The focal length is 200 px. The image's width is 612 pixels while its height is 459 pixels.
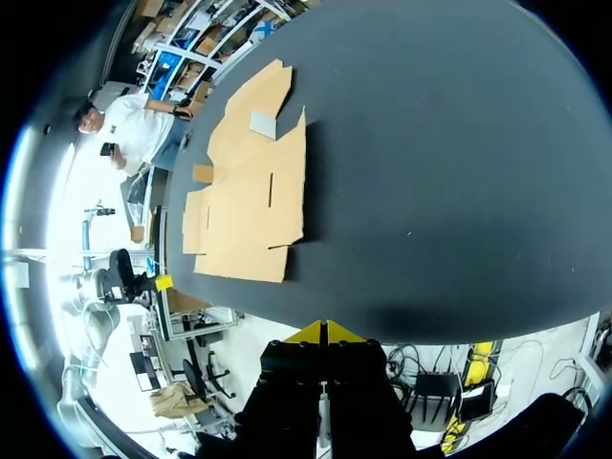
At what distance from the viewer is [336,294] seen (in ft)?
0.57

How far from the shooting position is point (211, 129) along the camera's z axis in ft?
1.32

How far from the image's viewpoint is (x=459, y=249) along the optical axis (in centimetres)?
11.7

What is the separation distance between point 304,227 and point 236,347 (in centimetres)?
200.8

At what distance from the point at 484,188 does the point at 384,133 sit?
95mm

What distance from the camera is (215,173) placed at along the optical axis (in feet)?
1.11

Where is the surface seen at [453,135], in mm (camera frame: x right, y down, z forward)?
(104, -86, 115)

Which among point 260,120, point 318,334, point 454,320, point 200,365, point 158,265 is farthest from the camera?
point 200,365

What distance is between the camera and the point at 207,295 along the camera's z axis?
0.34 meters

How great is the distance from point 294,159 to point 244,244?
12.7 centimetres

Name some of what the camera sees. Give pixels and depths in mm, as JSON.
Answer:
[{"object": "box", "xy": [251, 196], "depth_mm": 252}]

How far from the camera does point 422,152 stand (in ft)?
0.43

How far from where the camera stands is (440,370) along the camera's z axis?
2.013 ft

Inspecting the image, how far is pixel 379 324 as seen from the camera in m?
0.15

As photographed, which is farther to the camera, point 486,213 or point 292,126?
point 292,126

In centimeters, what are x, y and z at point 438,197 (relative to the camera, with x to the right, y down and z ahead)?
(8.5, -3.5, 12.6)

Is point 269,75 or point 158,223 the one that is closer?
point 269,75

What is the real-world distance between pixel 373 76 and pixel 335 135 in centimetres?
8.5
